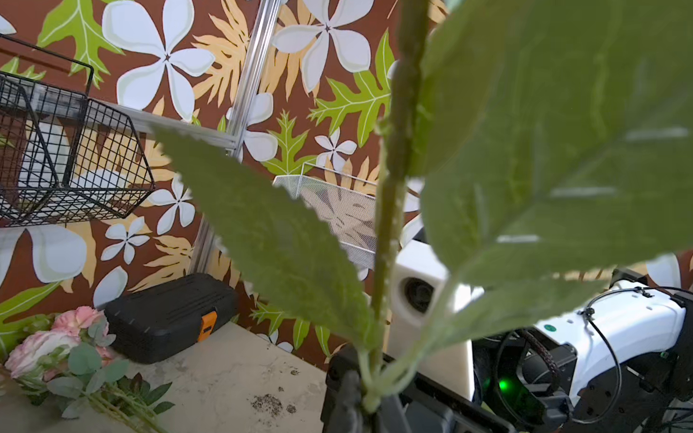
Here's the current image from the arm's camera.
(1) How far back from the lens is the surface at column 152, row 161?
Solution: approx. 25.4 in
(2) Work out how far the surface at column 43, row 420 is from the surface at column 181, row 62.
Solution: approx. 22.1 in
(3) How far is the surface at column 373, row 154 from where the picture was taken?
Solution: approx. 28.5 in
